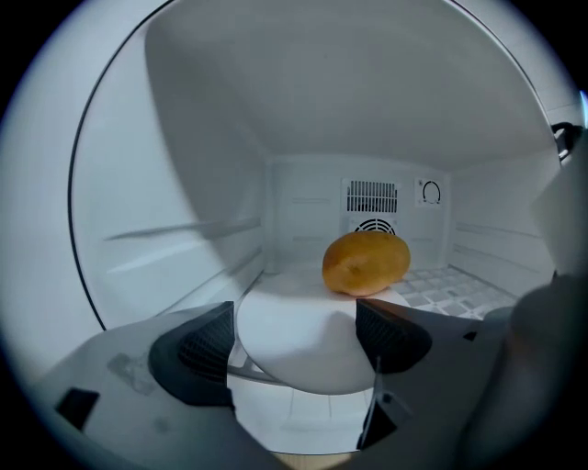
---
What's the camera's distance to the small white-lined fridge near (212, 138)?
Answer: 0.072 m
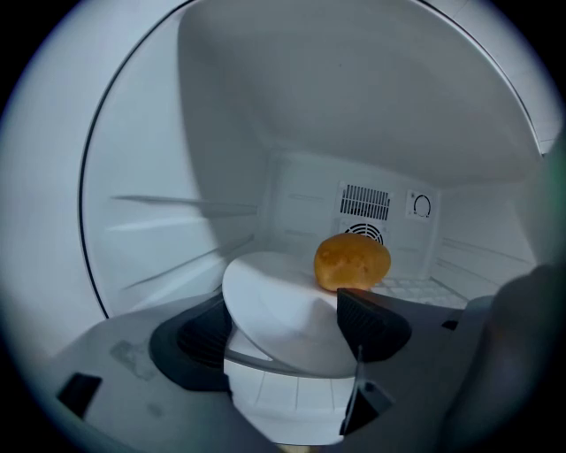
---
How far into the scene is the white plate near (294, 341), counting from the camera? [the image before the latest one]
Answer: 0.084 m
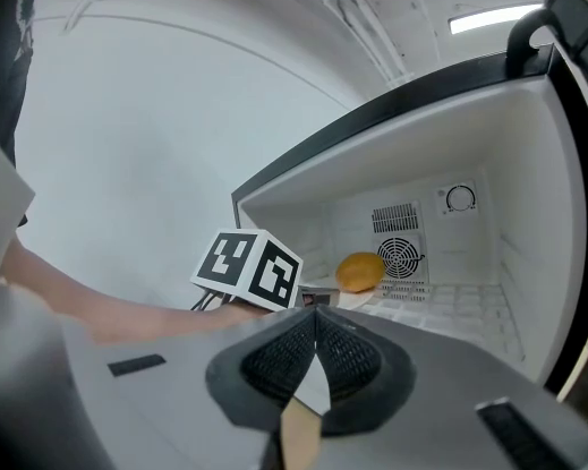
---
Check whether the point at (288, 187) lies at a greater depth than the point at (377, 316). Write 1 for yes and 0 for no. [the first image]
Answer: 1
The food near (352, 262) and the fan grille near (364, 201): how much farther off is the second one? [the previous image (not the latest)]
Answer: 0.083 m
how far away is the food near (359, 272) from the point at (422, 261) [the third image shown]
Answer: 0.113 m
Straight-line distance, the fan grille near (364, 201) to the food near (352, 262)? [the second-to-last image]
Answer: 0.128 m
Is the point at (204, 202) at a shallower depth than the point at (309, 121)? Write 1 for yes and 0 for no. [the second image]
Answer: 1
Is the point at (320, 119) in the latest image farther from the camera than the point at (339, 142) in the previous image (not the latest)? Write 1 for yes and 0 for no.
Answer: 1
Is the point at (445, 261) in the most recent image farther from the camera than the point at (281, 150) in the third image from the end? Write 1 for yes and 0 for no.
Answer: 1
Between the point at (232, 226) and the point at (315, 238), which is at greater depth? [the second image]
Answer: the point at (315, 238)
